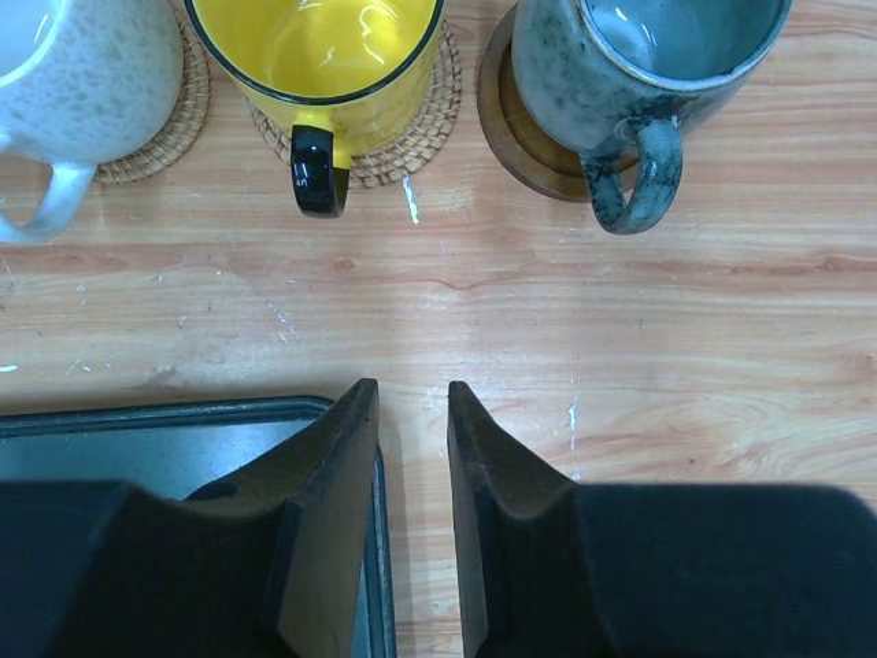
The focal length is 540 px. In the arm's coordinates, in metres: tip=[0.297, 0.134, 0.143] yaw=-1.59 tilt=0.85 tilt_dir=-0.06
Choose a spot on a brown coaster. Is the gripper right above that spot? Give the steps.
Brown coaster: at (415, 147)
Where the gripper would land: (408, 359)
Offset right in the picture ~ 0.003 m
Offset up in the picture ~ 0.107 m
Picture right, in the arm's axes = (cos(yaw), sin(yaw)) = (cos(-1.59), sin(-1.59)) = (-0.019, -1.000)
Picture up, in the arm's axes = (-sin(yaw), cos(yaw)) = (1.000, -0.019)
Move = offset right * picture right + offset up * picture up = 0.003 * (-0.019, -1.000) + 0.107 * (1.000, -0.019) = (0.107, -0.005) m
Target = tip + move = (0.297, 0.134) + (0.107, -0.005) = (0.404, 0.129) m
Length of the move = sqrt(0.107**2 + (-0.005)**2) = 0.107 m
Lined up (within 0.02 m)? 0.107 >= 0.02, so no
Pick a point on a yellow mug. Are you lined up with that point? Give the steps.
Yellow mug: at (336, 71)
Where the gripper would land: (408, 359)
Offset right in the picture ~ -0.037 m
Offset up in the picture ~ 0.141 m
Picture right, in the arm's axes = (cos(yaw), sin(yaw)) = (cos(-1.59), sin(-1.59)) = (-0.019, -1.000)
Picture up, in the arm's axes = (-sin(yaw), cos(yaw)) = (1.000, -0.019)
Move = offset right * picture right + offset up * picture up = -0.037 * (-0.019, -1.000) + 0.141 * (1.000, -0.019) = (0.142, 0.034) m
Target = tip + move = (0.297, 0.134) + (0.142, 0.034) = (0.439, 0.168) m
Length of the move = sqrt(0.142**2 + 0.034**2) = 0.146 m
Lined up (within 0.02 m)? 0.146 >= 0.02, so no
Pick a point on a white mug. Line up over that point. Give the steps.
White mug: at (89, 67)
Where the gripper would land: (408, 359)
Offset right in the picture ~ -0.113 m
Offset up in the picture ~ 0.108 m
Picture right, in the arm's axes = (cos(yaw), sin(yaw)) = (cos(-1.59), sin(-1.59)) = (-0.019, -1.000)
Picture up, in the arm's axes = (-sin(yaw), cos(yaw)) = (1.000, -0.019)
Move = offset right * picture right + offset up * picture up = -0.113 * (-0.019, -1.000) + 0.108 * (1.000, -0.019) = (0.110, 0.111) m
Target = tip + move = (0.297, 0.134) + (0.110, 0.111) = (0.407, 0.245) m
Length of the move = sqrt(0.110**2 + 0.111**2) = 0.156 m
Lined up before the move (within 0.02 m)? 0.156 >= 0.02, so no
